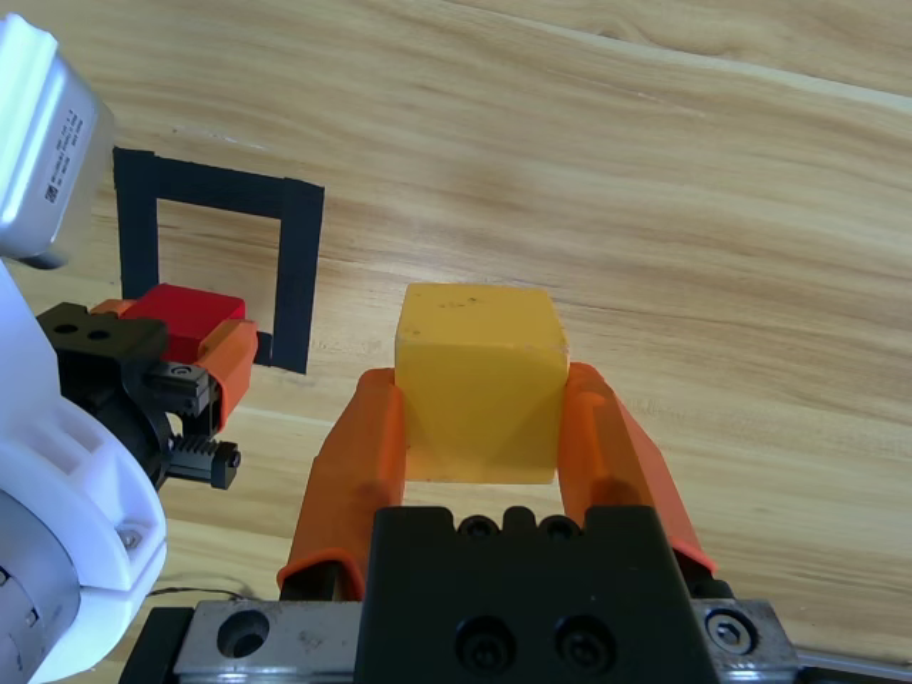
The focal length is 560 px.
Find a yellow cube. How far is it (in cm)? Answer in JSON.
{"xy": [479, 348], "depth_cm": 12.9}
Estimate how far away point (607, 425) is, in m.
0.12
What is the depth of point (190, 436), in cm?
20.0
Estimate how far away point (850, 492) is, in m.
0.34
